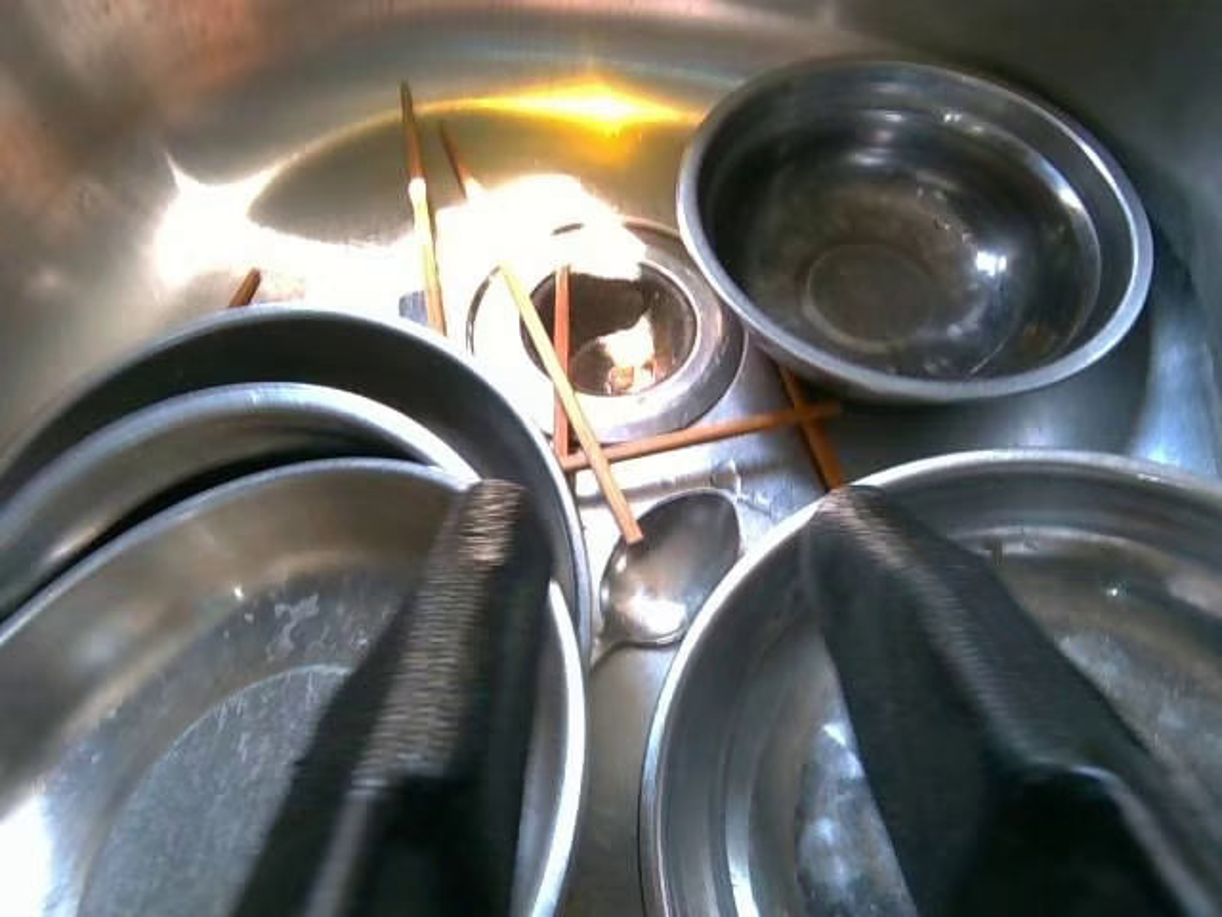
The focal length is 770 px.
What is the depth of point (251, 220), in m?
0.326
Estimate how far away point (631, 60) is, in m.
0.339
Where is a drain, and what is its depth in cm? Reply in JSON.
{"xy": [621, 335], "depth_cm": 31.4}
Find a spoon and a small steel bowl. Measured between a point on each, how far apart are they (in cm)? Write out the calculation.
Spoon: at (669, 562), depth: about 25.0 cm
Small steel bowl: at (917, 218), depth: about 30.7 cm
Gap in the image plane: about 16.5 cm
Depth gap = 30.7 - 25.0 = 5.7 cm
Straight-line distance = sqrt(gap in the image plane^2 + depth gap^2) = sqrt(16.5^2 + 5.7^2) = 17.5 cm
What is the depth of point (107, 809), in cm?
17.8
